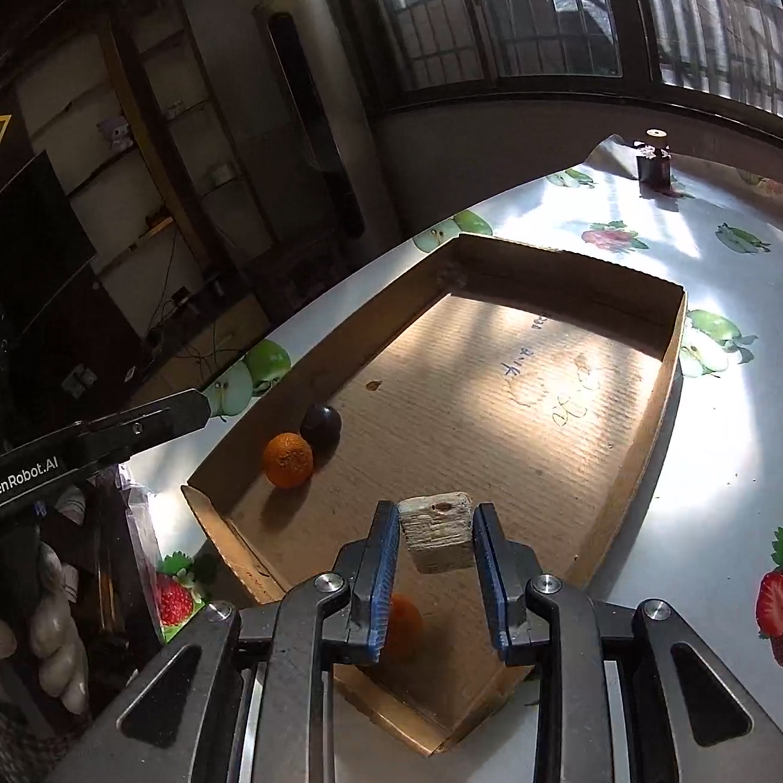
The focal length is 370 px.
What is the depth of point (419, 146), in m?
1.466
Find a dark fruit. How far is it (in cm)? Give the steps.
Pixel: (321, 422)
Endpoints: (315, 450), (326, 405)
Size in pixels = sqrt((326 - 315)^2 + (450 - 405)^2) = 46 px
Physical size: about 2.9 cm
Distance from the camera = focal length * physical size / size in pixels = 370 * 2.9 / 46 = 23.3 cm
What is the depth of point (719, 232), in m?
0.315
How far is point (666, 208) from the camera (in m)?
0.370
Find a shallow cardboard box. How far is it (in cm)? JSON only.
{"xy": [522, 389], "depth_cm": 22.5}
